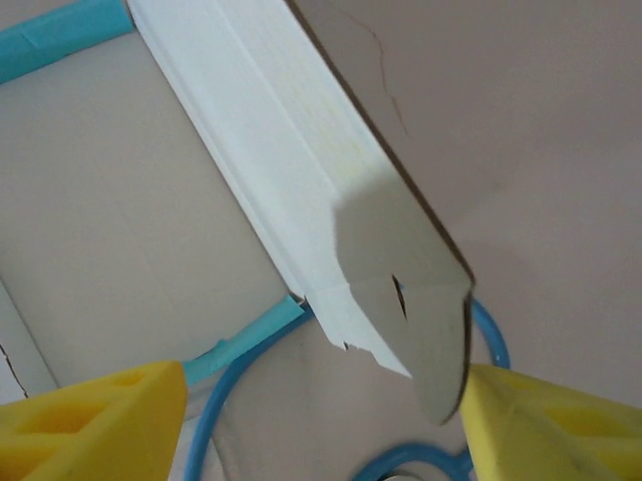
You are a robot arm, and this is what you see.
> Can you tell if the spot at x=560, y=80 is closer to the camera than the spot at x=87, y=98? True or false?
False
> Please report the distance between the lens and the spot at x=499, y=228. [cm] Use a full sentence.
The spot at x=499, y=228 has a depth from the camera of 24.5 centimeters.
> So how far away from us is the spot at x=354, y=20 in this picture in cm? Use a full sentence.
The distance from the camera to the spot at x=354, y=20 is 25.4 centimeters.
> Estimate depth: the spot at x=277, y=275. [cm] Use a full sentence.
The estimated depth of the spot at x=277, y=275 from the camera is 22.7 centimeters.
> Camera-to-spot at x=623, y=331 range in cm? Use a full sentence.
From where the picture was taken, the spot at x=623, y=331 is about 24.4 centimeters away.
